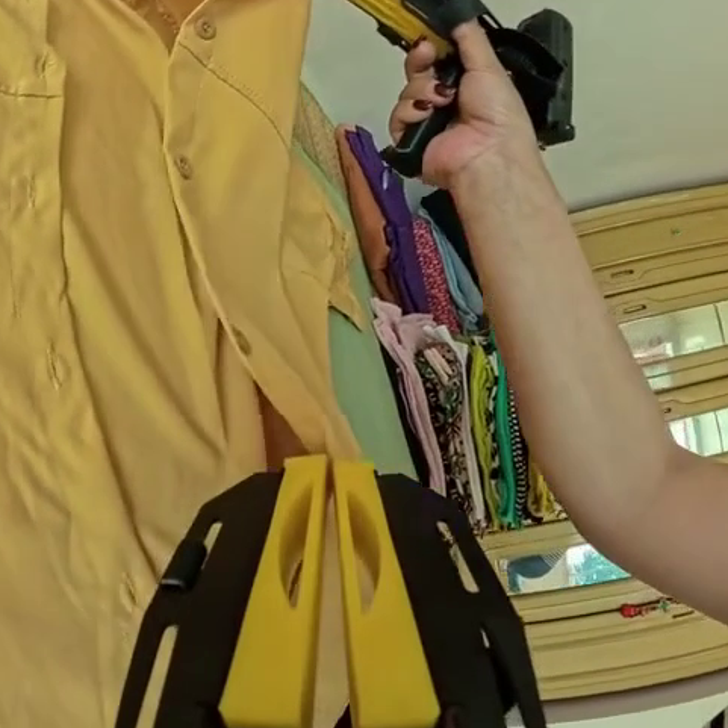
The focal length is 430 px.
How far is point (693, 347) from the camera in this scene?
4.852 ft

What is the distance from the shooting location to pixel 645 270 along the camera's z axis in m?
1.551

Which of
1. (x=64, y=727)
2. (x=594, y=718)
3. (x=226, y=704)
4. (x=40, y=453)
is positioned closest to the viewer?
(x=226, y=704)

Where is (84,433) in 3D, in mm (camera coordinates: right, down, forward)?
(-141, 28, 185)

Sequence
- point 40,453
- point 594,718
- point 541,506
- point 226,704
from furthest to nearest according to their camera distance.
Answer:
point 594,718, point 541,506, point 40,453, point 226,704

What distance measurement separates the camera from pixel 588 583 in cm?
148.9

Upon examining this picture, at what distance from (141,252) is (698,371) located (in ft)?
6.282

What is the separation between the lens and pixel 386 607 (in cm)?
7.1

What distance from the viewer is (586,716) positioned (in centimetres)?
126.0

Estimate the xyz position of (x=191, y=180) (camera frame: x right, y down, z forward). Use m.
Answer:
(-0.142, -0.164, 0.341)

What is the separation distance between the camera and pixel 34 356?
6.86 inches

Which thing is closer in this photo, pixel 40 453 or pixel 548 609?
pixel 40 453

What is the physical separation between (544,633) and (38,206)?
2.027 m

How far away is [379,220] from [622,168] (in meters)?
1.301

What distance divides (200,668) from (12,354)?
188 mm

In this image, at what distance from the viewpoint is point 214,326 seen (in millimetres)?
314

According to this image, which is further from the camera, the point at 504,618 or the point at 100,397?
the point at 100,397

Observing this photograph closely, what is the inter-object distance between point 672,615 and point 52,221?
2.111m

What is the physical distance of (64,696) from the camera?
0.374 feet

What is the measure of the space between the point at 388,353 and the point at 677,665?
183.2 cm

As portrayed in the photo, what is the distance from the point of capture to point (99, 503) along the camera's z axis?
17.9 centimetres

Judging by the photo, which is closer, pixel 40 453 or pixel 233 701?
pixel 233 701

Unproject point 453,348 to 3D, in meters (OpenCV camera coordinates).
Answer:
(0.174, -0.033, 0.837)
